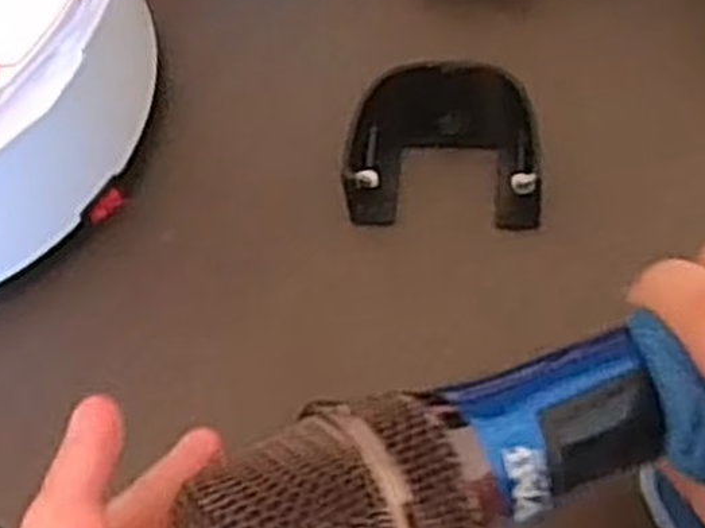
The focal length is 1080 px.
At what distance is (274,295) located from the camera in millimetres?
422

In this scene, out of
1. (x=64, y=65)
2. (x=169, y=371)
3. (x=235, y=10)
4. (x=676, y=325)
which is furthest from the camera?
(x=235, y=10)

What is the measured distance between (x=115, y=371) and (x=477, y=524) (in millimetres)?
217

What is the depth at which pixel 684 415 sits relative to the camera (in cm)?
26.0

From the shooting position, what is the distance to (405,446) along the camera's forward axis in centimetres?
23.5

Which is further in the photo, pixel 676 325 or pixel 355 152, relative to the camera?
pixel 355 152

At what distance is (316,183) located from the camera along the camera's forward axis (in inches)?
17.13

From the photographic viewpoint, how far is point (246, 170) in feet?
1.444

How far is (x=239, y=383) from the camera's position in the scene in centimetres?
41.3

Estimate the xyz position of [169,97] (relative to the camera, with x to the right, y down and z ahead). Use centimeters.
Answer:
(-7.6, -7.0, 45.3)

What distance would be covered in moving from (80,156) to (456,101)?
146mm

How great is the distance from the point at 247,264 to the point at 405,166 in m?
0.075

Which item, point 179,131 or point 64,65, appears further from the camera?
point 179,131

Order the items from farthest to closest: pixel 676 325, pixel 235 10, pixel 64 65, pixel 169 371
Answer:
pixel 235 10, pixel 169 371, pixel 64 65, pixel 676 325

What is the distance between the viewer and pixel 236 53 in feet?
1.508

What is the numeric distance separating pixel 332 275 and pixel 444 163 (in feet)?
0.213

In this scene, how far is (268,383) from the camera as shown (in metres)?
0.413

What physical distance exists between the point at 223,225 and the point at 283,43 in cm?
8.6

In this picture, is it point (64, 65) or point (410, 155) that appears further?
point (410, 155)

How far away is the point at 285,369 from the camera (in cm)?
41.3

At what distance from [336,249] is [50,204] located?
0.109 m

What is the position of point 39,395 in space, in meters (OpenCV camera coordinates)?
(-0.117, 0.049, 0.420)

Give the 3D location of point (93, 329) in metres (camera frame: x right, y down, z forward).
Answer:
(-0.098, 0.024, 0.424)
